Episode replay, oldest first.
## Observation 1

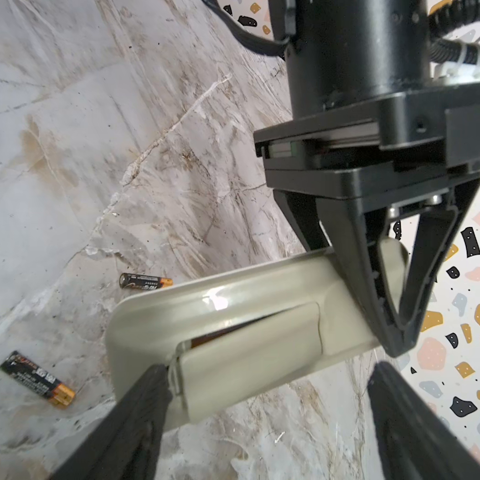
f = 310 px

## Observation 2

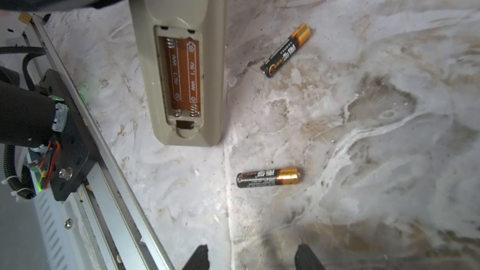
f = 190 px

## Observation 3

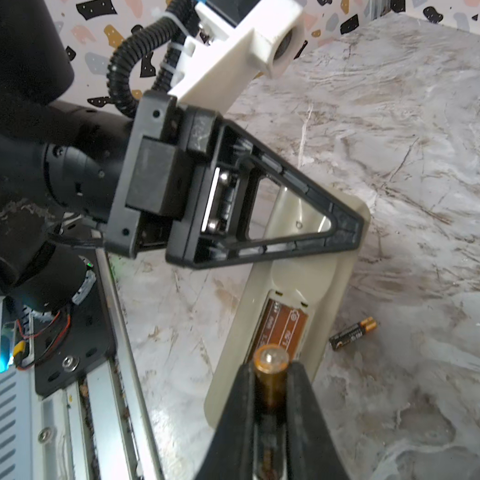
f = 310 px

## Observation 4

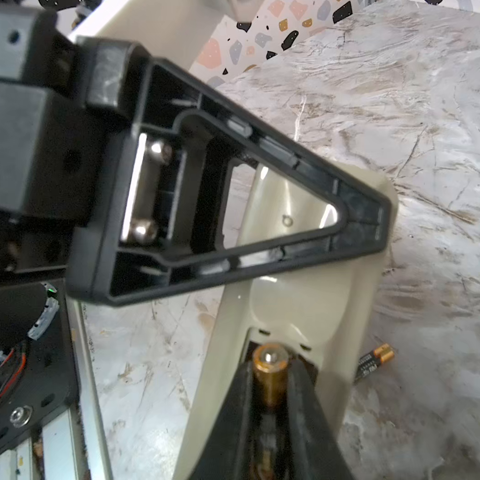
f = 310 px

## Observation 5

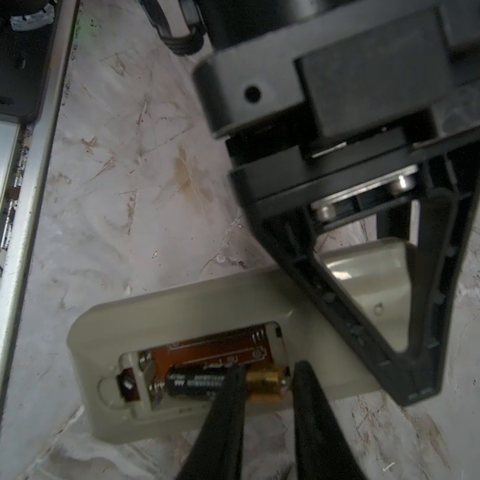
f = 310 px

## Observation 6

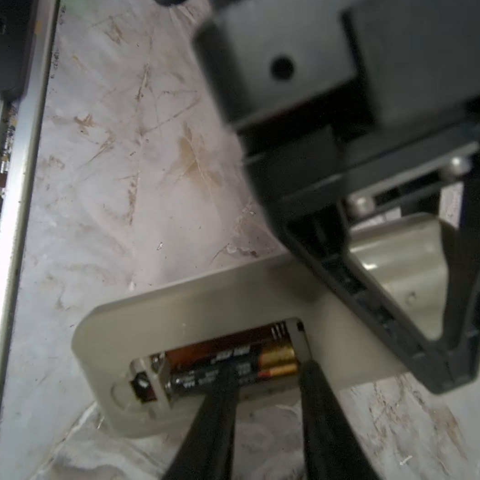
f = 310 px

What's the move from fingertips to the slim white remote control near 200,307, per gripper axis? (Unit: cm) left: 2.0 / up: 1.8 / forward: 1.0
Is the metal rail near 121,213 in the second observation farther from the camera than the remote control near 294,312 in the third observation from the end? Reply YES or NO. YES
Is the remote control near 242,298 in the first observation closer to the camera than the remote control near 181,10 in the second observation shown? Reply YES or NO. NO
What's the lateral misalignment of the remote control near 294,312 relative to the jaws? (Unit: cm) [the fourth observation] right: 0.9
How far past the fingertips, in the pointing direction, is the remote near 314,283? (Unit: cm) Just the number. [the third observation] 5.6
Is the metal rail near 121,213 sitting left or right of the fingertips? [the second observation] left
